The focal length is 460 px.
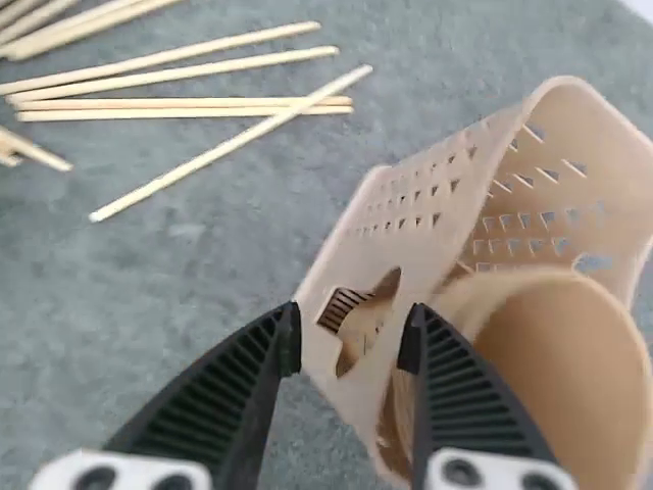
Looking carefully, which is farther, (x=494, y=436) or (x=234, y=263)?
(x=234, y=263)

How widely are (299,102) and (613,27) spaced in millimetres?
264

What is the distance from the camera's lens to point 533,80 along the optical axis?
13.54 inches

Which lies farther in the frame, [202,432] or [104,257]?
[104,257]

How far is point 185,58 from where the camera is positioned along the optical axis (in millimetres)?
287

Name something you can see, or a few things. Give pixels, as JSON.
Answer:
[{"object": "tan paper cup", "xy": [551, 357]}, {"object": "perforated beige plastic basket", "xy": [510, 174]}]

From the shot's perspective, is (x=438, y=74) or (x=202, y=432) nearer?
(x=202, y=432)

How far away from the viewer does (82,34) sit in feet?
0.891

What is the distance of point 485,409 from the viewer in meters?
0.090

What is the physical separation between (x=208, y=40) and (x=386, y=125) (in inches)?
4.97

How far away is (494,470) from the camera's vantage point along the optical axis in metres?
0.076

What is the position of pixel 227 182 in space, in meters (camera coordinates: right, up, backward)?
(-0.068, 0.040, -0.287)

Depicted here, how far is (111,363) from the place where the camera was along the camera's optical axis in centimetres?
26.4

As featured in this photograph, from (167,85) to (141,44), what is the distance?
2.9 centimetres

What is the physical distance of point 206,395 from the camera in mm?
94

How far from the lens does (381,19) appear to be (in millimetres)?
321

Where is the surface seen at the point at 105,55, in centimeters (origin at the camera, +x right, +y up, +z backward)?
(-13.8, 11.3, -27.6)

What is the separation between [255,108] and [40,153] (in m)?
0.126
